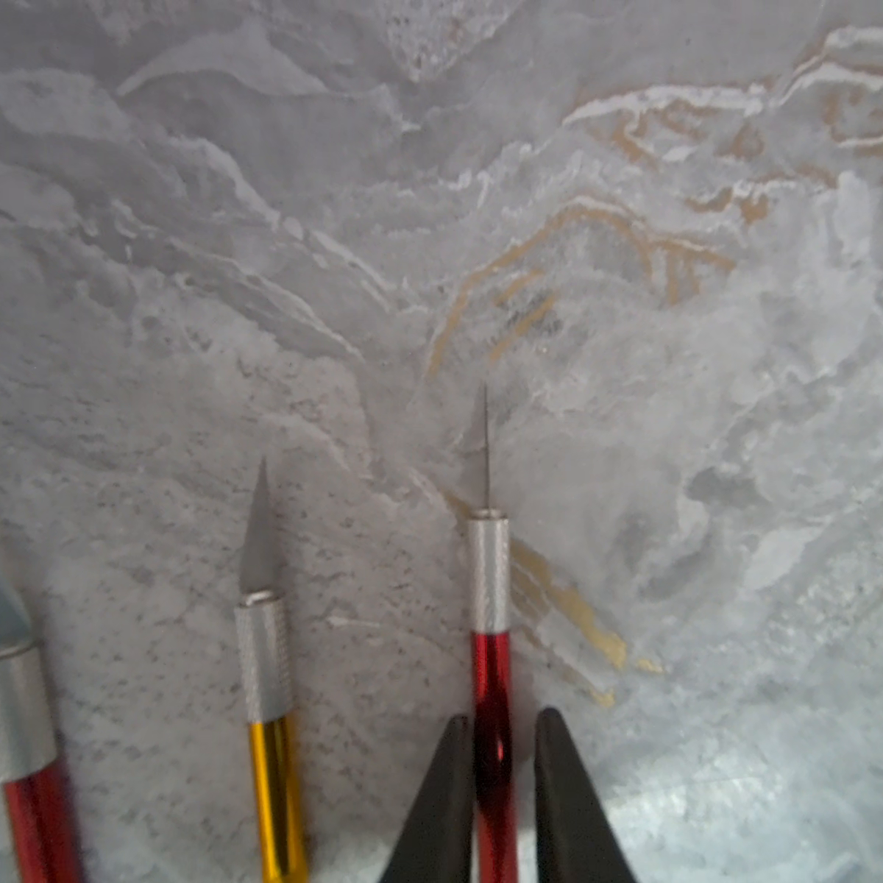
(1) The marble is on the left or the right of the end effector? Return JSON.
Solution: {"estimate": "right"}
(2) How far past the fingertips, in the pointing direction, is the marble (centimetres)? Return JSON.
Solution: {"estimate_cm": 4.5}
